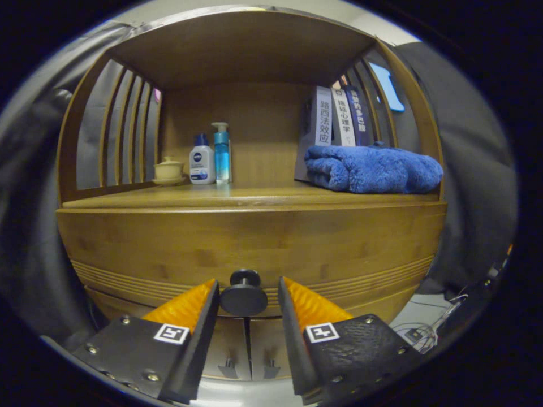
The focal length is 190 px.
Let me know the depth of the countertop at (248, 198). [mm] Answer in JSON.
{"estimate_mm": 156}
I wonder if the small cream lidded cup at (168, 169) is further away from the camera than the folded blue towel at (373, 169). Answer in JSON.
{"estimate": true}
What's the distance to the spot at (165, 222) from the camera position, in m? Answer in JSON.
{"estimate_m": 0.14}
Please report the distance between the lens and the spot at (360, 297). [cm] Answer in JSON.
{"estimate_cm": 17}
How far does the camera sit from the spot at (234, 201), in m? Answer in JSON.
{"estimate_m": 0.15}
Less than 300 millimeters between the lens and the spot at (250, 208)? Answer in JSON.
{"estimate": true}
